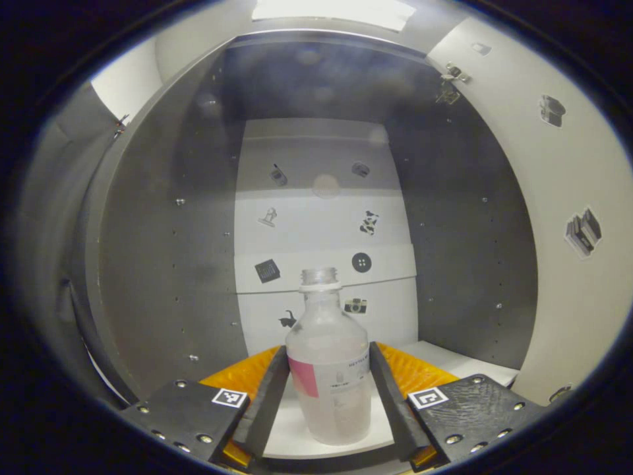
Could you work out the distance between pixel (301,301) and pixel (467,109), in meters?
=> Estimated: 0.485 m.
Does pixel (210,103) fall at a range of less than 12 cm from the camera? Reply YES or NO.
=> NO
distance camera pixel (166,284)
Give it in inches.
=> Around 5.7 in.
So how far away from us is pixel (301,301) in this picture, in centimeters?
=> That's 38.5 cm.
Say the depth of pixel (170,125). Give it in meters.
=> Around 0.133 m.
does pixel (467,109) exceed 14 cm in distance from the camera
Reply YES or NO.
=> YES
